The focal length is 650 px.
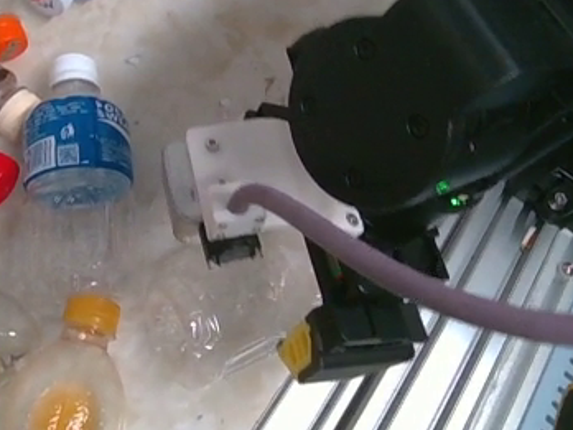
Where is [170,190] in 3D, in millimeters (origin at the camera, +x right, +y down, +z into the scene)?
(-48, -10, 263)

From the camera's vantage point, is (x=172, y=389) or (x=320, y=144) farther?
(x=172, y=389)

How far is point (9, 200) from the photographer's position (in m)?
0.393

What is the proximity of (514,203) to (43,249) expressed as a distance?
0.336 metres

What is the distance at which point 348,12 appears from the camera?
52.5 centimetres

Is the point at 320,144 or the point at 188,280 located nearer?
the point at 320,144

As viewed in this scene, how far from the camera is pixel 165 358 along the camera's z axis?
0.384 meters

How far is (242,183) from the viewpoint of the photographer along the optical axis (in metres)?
0.259

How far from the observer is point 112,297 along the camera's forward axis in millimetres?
389

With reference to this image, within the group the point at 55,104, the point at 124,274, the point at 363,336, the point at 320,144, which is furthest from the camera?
the point at 124,274

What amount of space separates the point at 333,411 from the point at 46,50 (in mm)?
308

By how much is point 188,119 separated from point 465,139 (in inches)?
11.77

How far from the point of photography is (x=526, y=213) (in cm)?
49.5

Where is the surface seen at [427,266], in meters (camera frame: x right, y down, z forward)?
(0.064, 0.023, 0.307)

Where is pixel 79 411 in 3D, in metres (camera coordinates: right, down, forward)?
(-0.101, 0.096, 0.315)

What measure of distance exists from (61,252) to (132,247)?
4.3 centimetres

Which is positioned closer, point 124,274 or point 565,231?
point 124,274

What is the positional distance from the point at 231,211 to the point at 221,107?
0.222 meters

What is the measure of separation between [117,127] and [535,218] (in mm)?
311

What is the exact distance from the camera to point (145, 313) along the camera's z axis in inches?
15.39

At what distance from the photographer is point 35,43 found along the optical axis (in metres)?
0.440

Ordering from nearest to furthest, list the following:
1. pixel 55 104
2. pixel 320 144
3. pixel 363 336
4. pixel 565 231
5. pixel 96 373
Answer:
1. pixel 320 144
2. pixel 363 336
3. pixel 96 373
4. pixel 55 104
5. pixel 565 231

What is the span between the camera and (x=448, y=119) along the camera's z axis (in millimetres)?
168
